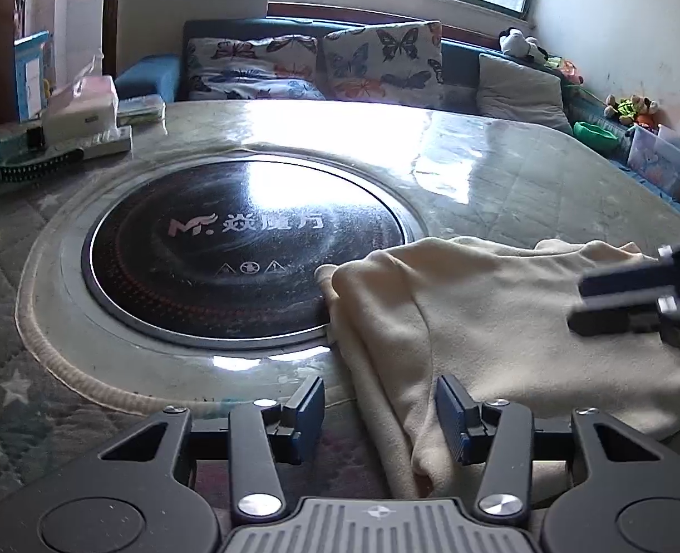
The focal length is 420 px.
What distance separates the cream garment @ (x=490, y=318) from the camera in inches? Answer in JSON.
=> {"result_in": 7.6}
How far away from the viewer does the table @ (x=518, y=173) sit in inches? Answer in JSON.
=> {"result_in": 17.0}
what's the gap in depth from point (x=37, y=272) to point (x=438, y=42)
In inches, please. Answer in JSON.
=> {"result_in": 62.9}
